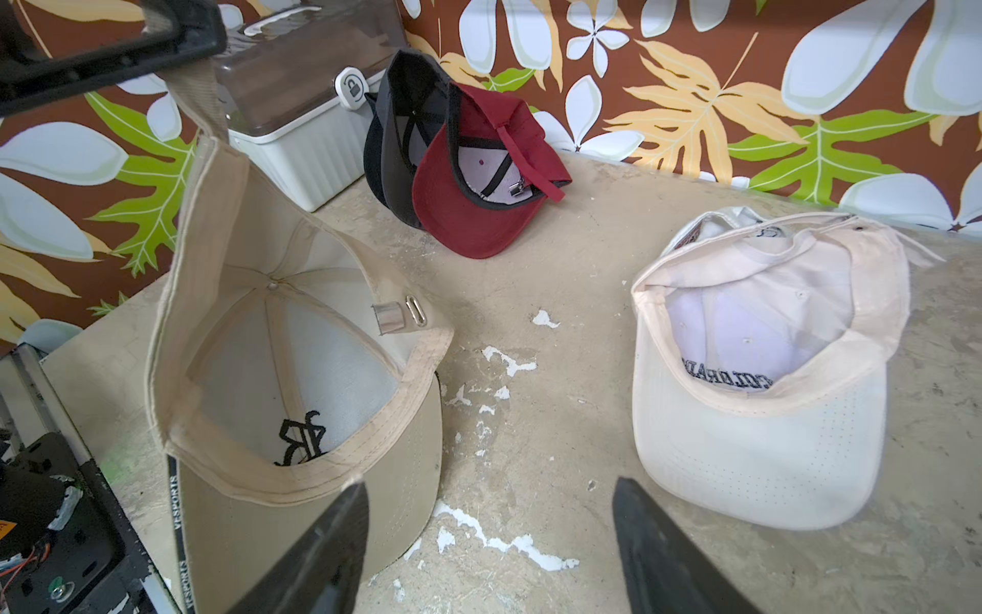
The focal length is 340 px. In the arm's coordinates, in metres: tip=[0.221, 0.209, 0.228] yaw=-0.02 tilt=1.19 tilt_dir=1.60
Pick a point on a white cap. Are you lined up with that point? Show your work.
White cap: pixel (772, 308)
Going straight down, the gripper lands at: (525, 584)
Offset right in the image ≈ 0.259 m
Offset up in the image ≈ 0.202 m
Image right, in the arm's axes = (cos(yaw), sin(yaw)) = (cos(-0.02), sin(-0.02)) = (1.000, -0.020)
Image up, in the arm's axes = (-sin(yaw), cos(yaw)) = (0.020, 1.000)
Move = offset right · image right + offset up · image up = 0.259 · (1.000, -0.020) + 0.202 · (0.020, 1.000) = (0.263, 0.197) m
New position = tip + move = (0.221, 0.209) + (0.263, 0.197) = (0.484, 0.406) m
Length of the move = √(0.263² + 0.197²) = 0.329 m
Lined up (within 0.02 m)? 0.329 ≥ 0.02, so no
